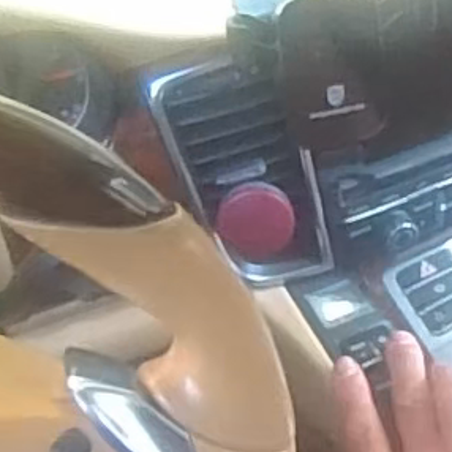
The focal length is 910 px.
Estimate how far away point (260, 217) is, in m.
0.51
